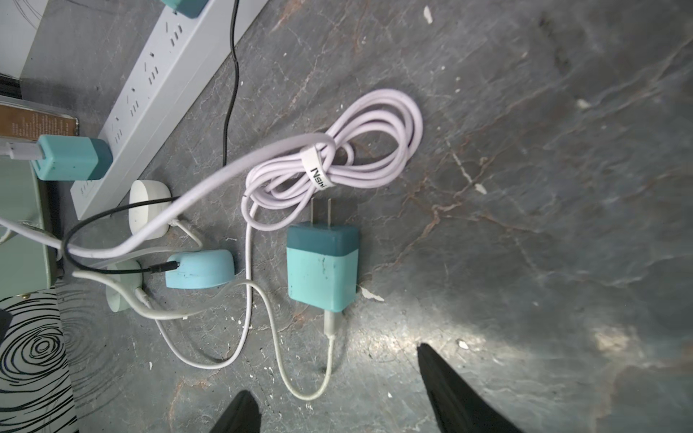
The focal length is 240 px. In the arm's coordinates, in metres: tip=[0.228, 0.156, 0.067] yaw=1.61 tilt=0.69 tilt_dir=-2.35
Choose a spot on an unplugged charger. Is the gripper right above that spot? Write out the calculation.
Unplugged charger: pixel (322, 266)
Going straight down, the gripper lands at: (398, 302)
Gap right in the image ≈ -0.039 m
Gap up in the image ≈ 0.023 m
Image right, in the arm's axes = (cos(yaw), sin(yaw)) = (cos(1.61), sin(1.61)) = (-0.039, 0.999)
Image up, in the arm's axes = (-sin(yaw), cos(yaw)) = (-0.999, -0.039)
Move = gap right × image right + gap up × image up = -0.039 × (-0.039, 0.999) + 0.023 × (-0.999, -0.039) = (-0.021, -0.040) m
Target = tip + move = (0.228, 0.156) + (-0.021, -0.040) = (0.207, 0.116) m
Length of the move = √((-0.021)² + (-0.040)²) = 0.045 m
Lined up (within 0.02 m)? 0.045 ≥ 0.02, so no
